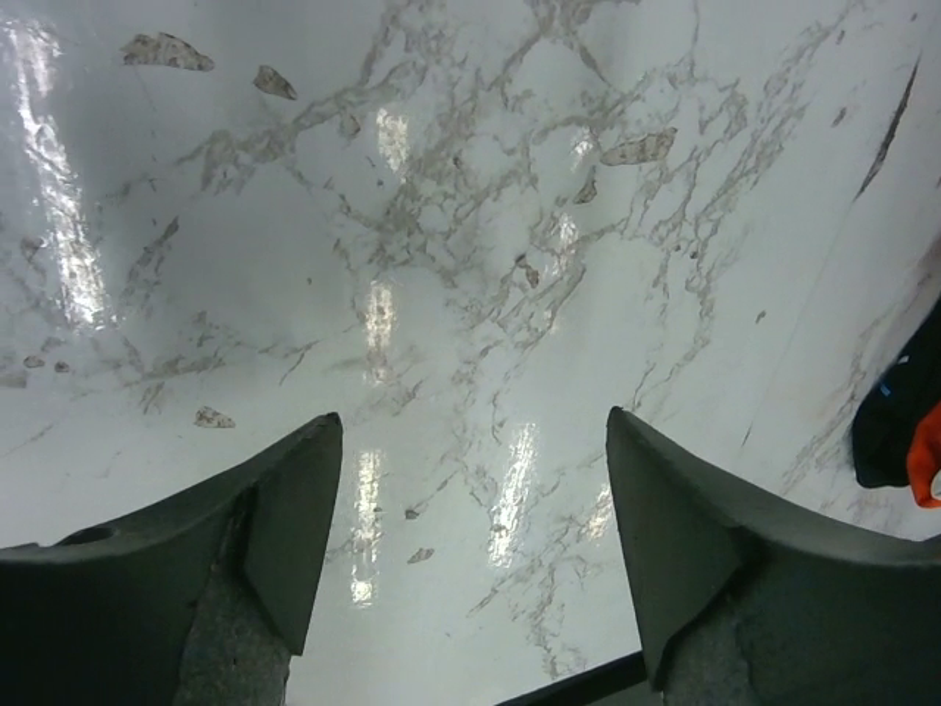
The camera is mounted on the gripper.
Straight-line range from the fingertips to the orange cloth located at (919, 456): 29.5 cm.
